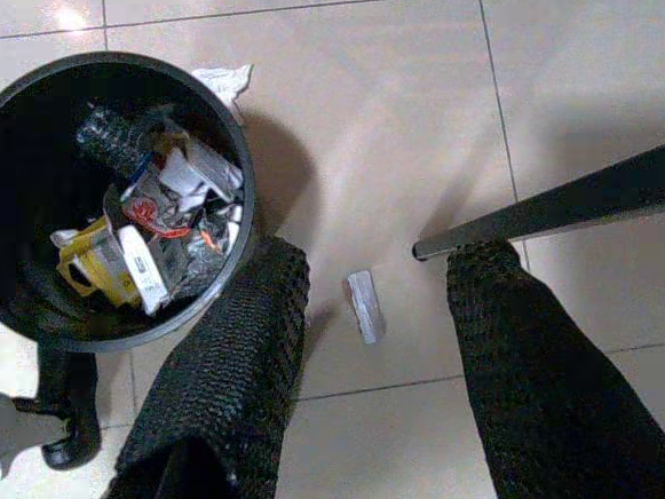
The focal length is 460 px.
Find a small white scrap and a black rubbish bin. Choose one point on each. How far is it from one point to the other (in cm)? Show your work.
Small white scrap: pixel (372, 324), depth ≈ 59.5 cm
Black rubbish bin: pixel (39, 189), depth ≈ 46.8 cm
Difference across the image ≈ 38.2 cm
Depth difference = 59.5 − 46.8 = 12.7 cm
Distance = √(difference across the image² + depth difference²) = √(38.2² + 12.7²) = 40.3 cm
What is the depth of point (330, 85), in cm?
64.0
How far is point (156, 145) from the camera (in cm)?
46.5
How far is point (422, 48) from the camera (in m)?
0.653
